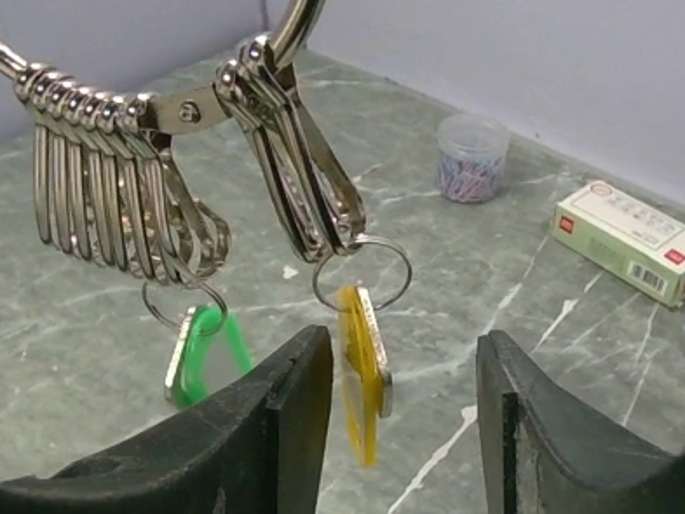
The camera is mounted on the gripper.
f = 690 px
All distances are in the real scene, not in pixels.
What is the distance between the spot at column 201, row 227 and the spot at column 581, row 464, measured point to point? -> roughly 7.8 centimetres
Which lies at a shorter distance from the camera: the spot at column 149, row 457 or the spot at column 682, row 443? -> the spot at column 149, row 457
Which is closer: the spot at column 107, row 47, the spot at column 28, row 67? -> the spot at column 28, row 67
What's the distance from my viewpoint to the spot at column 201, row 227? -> roughly 12.4 centimetres
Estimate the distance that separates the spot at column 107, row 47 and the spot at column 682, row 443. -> roughly 64.7 centimetres
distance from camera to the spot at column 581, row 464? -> roughly 7.1 centimetres
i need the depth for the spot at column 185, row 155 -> roughly 64.2 centimetres
